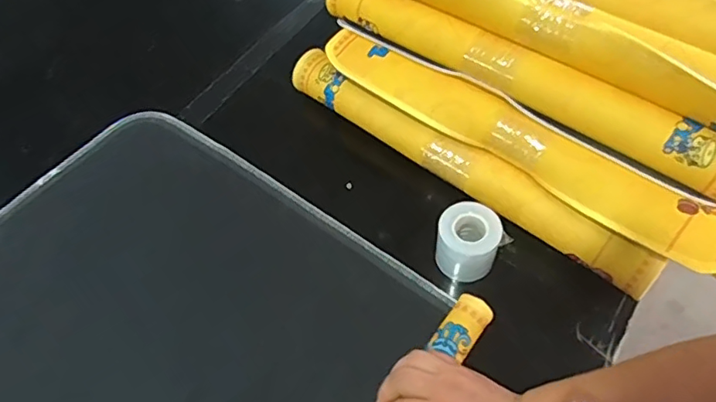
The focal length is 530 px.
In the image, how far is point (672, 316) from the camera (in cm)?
148.7

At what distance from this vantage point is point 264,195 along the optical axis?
673 millimetres

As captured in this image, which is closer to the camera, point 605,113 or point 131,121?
point 605,113

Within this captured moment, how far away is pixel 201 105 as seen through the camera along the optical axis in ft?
2.55

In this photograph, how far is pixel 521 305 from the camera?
1.902 ft

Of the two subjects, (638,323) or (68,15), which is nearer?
(68,15)

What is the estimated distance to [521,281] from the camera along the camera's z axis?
597mm

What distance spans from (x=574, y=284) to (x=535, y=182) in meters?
0.12

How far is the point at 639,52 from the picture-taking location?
1.602 feet

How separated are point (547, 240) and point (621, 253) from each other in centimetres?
7.5

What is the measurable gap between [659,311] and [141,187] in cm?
142.5

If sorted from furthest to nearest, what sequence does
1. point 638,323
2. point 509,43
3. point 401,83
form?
point 638,323
point 401,83
point 509,43

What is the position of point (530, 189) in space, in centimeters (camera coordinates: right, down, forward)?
(19.0, -1.3, 58.9)

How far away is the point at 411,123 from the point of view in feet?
2.13

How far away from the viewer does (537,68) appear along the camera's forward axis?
1.863 ft

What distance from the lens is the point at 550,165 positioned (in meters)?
0.57

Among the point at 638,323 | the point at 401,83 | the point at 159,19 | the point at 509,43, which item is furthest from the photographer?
the point at 638,323

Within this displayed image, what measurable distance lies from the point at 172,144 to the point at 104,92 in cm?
19.6

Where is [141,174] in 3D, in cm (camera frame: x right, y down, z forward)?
(-29.2, -3.6, 71.6)

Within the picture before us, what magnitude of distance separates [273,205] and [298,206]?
0.03 m

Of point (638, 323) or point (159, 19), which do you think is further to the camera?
point (638, 323)

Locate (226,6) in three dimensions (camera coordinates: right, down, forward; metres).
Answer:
(-0.231, -0.341, 0.933)

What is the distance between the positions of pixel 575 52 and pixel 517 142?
110 mm
